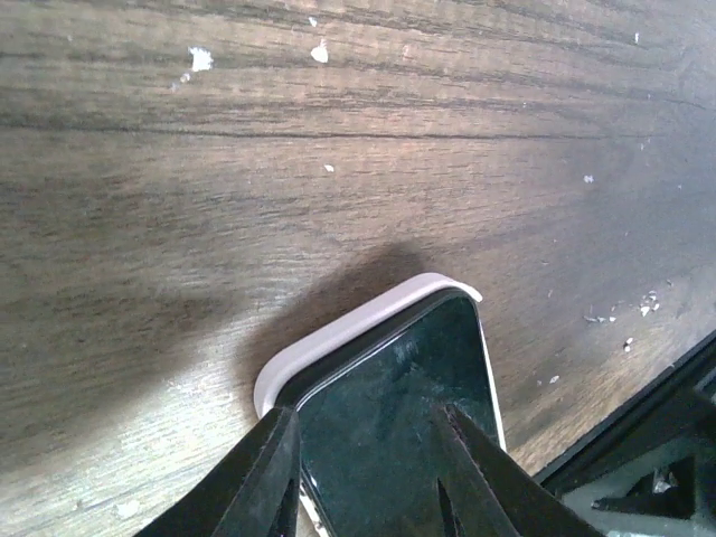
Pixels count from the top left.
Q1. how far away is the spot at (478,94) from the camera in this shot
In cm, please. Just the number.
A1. 15.8

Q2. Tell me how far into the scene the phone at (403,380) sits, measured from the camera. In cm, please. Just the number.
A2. 12.9

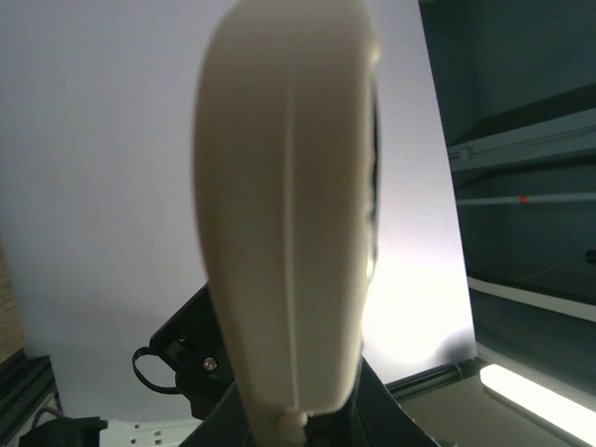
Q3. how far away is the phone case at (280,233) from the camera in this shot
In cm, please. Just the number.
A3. 6.6

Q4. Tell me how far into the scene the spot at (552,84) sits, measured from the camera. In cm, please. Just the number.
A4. 245.1

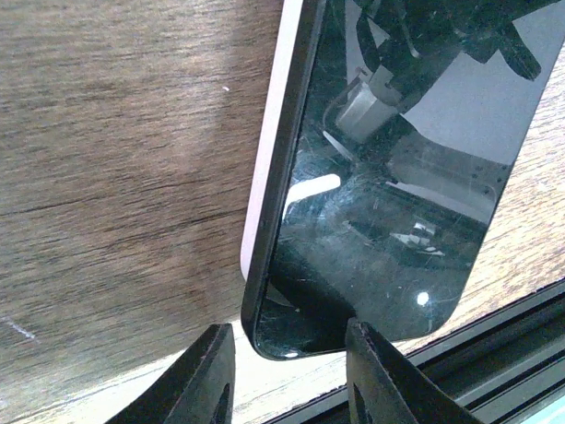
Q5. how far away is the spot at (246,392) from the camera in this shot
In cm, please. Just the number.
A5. 11.6

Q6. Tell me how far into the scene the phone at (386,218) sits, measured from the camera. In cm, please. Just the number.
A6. 8.6

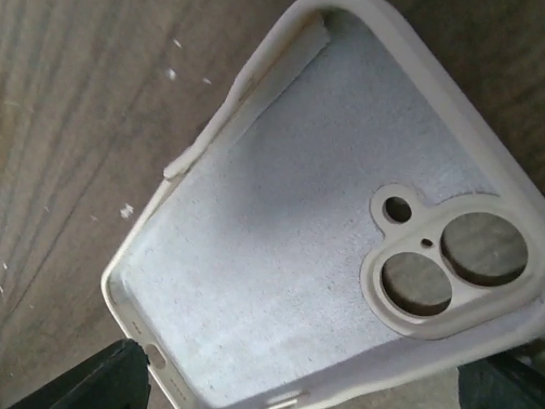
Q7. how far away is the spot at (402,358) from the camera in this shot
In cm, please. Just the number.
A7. 10.3

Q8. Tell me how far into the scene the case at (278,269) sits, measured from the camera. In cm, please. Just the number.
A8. 12.1

